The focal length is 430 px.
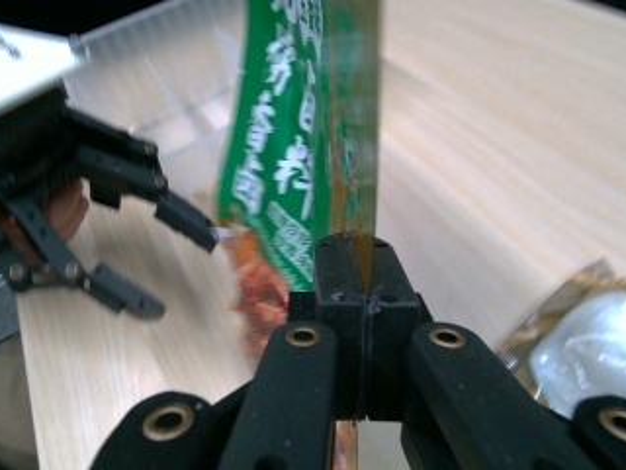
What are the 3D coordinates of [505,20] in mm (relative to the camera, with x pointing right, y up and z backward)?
(204, 228, -451)

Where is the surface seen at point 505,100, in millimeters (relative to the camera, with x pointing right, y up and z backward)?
(167, 117, -370)

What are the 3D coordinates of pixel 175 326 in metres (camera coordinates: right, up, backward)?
(-0.091, -0.060, -0.278)

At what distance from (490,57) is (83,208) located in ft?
1.256

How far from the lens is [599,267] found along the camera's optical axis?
0.853 feet

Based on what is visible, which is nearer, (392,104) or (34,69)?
(34,69)

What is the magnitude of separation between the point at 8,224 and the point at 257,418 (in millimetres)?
215

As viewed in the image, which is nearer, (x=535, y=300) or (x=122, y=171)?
(x=122, y=171)

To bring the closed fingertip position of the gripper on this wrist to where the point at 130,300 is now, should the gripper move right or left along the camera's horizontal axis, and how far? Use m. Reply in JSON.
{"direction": "left", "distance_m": 0.095}

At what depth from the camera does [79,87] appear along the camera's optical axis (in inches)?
14.23

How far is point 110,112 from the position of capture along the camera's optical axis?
392 millimetres

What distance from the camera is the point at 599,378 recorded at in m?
0.189

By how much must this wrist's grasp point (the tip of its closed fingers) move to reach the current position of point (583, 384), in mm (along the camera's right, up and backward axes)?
(113, -60, -77)

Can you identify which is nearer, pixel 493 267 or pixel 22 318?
pixel 493 267

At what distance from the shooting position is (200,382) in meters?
0.252

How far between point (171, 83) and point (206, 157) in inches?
5.30

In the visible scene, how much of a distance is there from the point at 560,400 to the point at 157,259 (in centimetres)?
26.5

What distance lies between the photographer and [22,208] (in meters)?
0.202

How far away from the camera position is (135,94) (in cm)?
39.6

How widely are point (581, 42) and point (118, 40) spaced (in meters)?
0.429

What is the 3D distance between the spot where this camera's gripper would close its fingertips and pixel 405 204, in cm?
21.2

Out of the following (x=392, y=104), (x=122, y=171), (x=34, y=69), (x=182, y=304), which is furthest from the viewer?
(x=392, y=104)

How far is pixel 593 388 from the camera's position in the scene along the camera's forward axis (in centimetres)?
18.7

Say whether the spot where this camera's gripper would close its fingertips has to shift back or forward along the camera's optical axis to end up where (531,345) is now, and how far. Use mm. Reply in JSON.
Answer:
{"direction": "forward", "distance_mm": 109}

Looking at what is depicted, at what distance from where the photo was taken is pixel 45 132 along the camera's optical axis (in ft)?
0.709

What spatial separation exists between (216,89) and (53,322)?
0.267 metres

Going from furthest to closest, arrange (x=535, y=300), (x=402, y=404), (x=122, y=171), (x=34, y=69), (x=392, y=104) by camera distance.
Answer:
1. (x=392, y=104)
2. (x=535, y=300)
3. (x=122, y=171)
4. (x=34, y=69)
5. (x=402, y=404)
